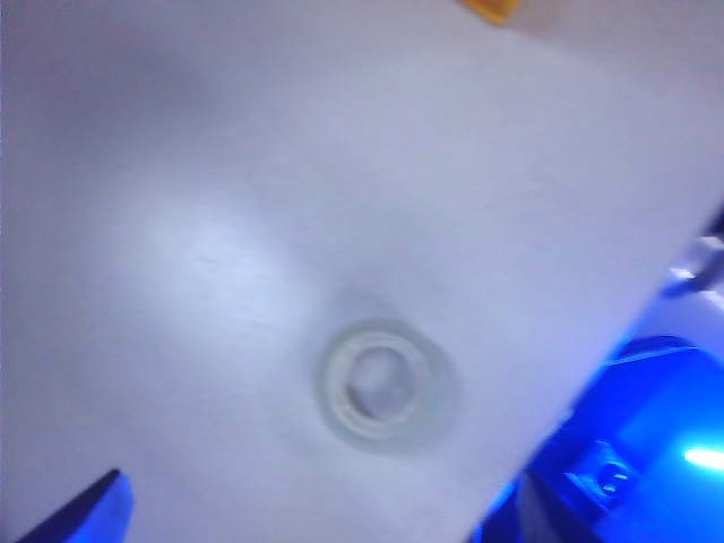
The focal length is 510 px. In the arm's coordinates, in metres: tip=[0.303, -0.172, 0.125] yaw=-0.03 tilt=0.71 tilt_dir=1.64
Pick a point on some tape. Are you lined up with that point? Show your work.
Tape: at (379, 386)
Spot straight below the gripper: (365, 426)
Gap right in the image ≈ 0.005 m
Gap up in the image ≈ 0.015 m
Image right, in the arm's axes = (cos(yaw), sin(yaw)) = (cos(-0.03), sin(-0.03)) = (1.000, -0.030)
Image up, in the arm's axes = (-sin(yaw), cos(yaw)) = (0.030, 1.000)
Move = gap right * image right + gap up * image up = 0.005 * (1.000, -0.030) + 0.015 * (0.030, 1.000) = (0.005, 0.015) m
Target = tip + move = (0.303, -0.172) + (0.005, 0.015) = (0.308, -0.157) m
Length of the move = sqrt(0.005^2 + 0.015^2) = 0.016 m
Lined up (within 0.02 m)? 0.016 < 0.02, so yes
